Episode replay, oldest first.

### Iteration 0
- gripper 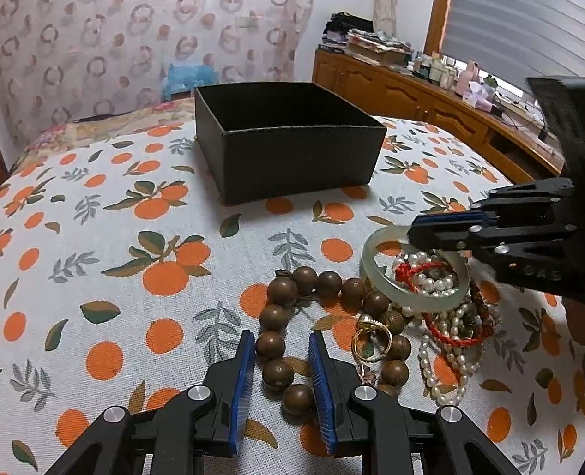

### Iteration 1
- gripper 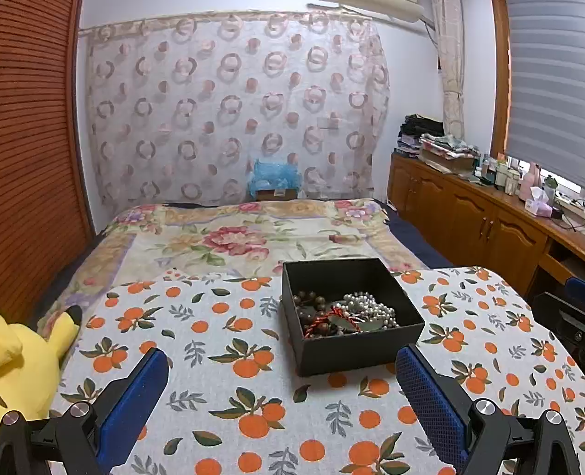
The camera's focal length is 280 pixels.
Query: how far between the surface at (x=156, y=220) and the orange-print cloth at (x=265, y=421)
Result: 124.6 cm
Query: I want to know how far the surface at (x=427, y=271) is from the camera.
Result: 44.0 cm
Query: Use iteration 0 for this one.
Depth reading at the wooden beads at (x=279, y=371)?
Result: 10.9 cm
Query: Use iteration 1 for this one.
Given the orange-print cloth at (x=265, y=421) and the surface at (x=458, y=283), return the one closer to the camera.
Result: the orange-print cloth at (x=265, y=421)
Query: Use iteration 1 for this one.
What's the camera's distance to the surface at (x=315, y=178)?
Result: 220.7 cm
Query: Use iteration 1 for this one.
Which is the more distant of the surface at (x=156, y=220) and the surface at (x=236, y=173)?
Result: the surface at (x=236, y=173)
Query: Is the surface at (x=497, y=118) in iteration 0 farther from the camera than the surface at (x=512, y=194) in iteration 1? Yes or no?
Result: no
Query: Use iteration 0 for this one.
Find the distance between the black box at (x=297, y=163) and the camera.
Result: 19.5 cm
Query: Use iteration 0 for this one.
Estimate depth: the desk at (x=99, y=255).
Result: 15.1 cm
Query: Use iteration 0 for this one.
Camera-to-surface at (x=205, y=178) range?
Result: 21.9 cm
